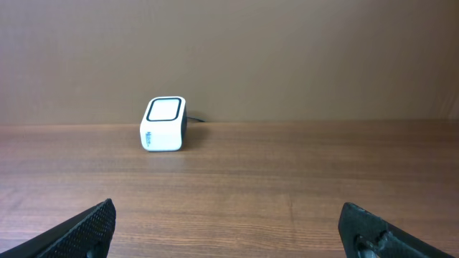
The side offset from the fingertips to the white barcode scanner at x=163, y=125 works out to 13.9 cm to the left.
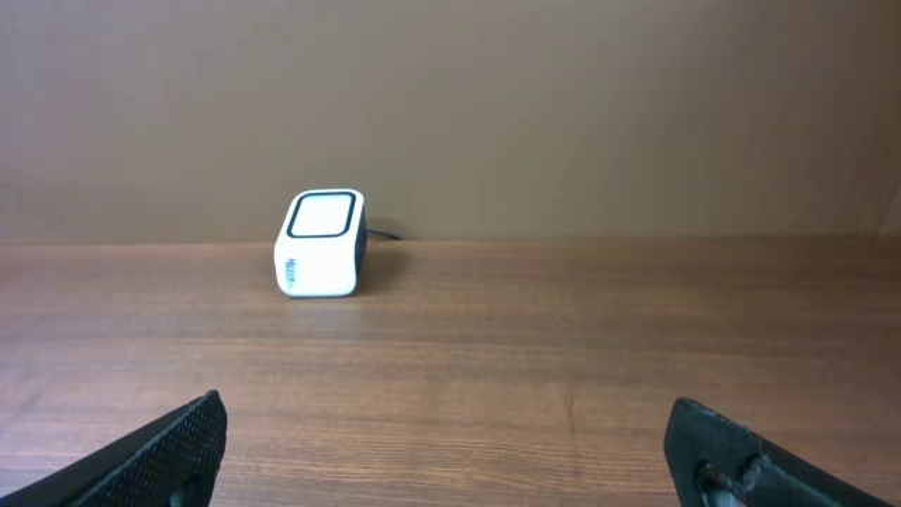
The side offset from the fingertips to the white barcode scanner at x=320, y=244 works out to 13.9 cm to the left.
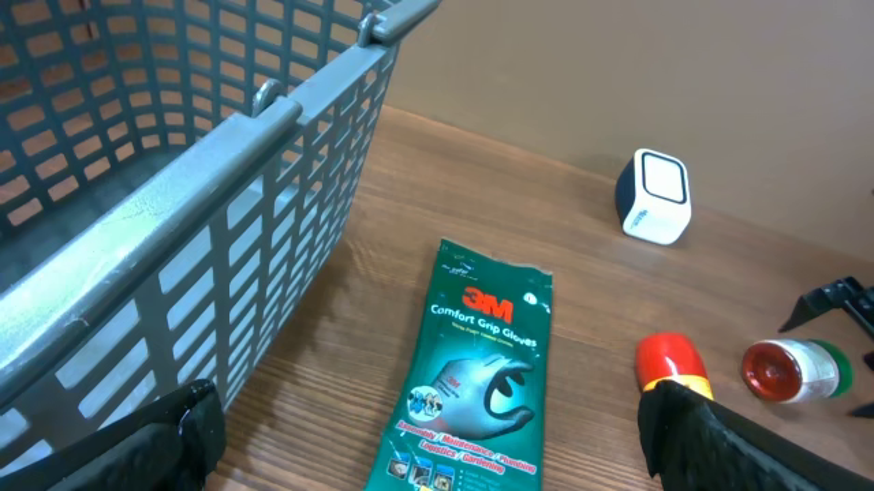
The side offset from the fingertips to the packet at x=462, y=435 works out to 1.9 cm to the right.
